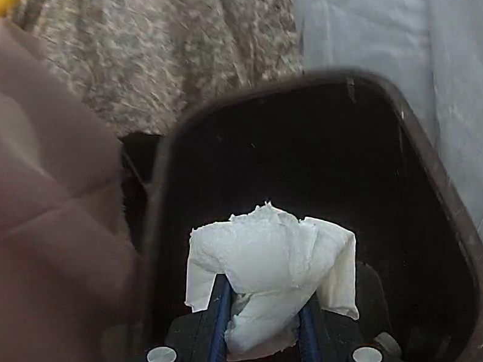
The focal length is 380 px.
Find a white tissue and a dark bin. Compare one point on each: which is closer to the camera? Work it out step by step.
White tissue: pixel (277, 257), depth ~ 10.7 cm
Dark bin: pixel (334, 147), depth ~ 37.5 cm
Comparison: 10.7 < 37.5
Closer to the camera: white tissue
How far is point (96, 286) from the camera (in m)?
0.210
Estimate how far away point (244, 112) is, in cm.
35.8
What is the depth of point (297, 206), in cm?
43.0
